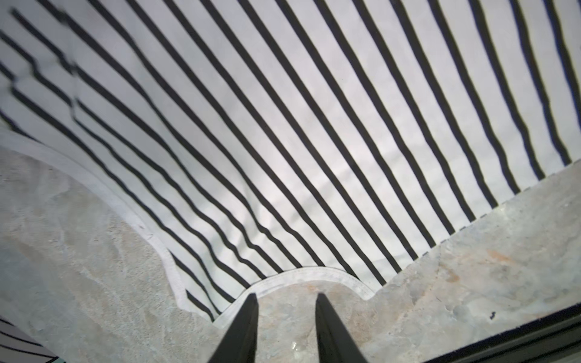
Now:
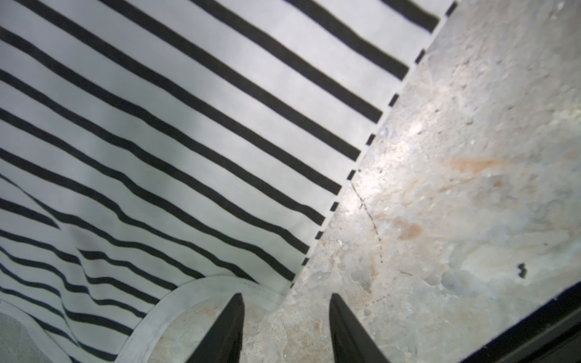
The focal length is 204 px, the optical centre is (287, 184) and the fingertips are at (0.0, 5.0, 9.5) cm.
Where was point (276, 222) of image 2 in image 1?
[390, 250]
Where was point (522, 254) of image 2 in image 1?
[496, 307]
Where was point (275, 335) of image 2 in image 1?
[343, 314]
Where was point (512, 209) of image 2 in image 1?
[504, 284]
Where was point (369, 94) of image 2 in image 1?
[475, 209]
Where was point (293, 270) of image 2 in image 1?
[386, 280]
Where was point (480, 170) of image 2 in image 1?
[500, 260]
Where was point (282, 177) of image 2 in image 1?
[410, 228]
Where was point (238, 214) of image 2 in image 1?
[374, 239]
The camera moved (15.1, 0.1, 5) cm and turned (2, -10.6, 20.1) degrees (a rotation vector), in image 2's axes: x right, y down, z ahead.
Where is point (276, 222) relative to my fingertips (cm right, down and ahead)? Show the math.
Same point in image 1: (390, 250)
Lens distortion: small
Without the rotation = (390, 250) rotated by (-2, 10.6, -20.1) degrees = (465, 215)
Parallax in x = 465 - 276 = 189 px
Pixels from centre = 465 - 287 = 178 px
Depth = (focal length * move right - pixels from centre * move ahead) / parallax = (204 * 15.1 - 178 * 5) / 189 = (3080.4 - 890) / 189 = 2190.4 / 189 = 11.6 cm
Right of the camera: about -0.6 cm
Down from the camera: about 2.0 cm
From the fingertips = (right, down, depth) - fingertips = (-0.6, 2.0, 11.6) - (0.0, 5.0, 9.5) = (-0.6, -3.0, 2.1) cm
Between the fingers? no
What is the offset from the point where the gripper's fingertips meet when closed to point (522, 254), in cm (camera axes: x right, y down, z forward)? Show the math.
Same point in image 1: (496, 307)
Lens distortion: small
Without the rotation = (496, 307) rotated by (-2, 10.6, -20.1) degrees = (643, 241)
Parallax in x = 643 - 522 = 121 px
Pixels from centre = 643 - 287 = 356 px
Depth = (focal length * move right - pixels from centre * move ahead) / parallax = (204 * 15.1 - 356 * 5) / 121 = (3080.4 - 1780) / 121 = 1300.4 / 121 = 10.7 cm
Right of the camera: about 12.4 cm
Down from the camera: about 3.5 cm
From the fingertips = (right, down, depth) - fingertips = (12.4, 3.5, 10.7) - (0.0, 5.0, 9.5) = (12.4, -1.5, 1.2) cm
Between the fingers? no
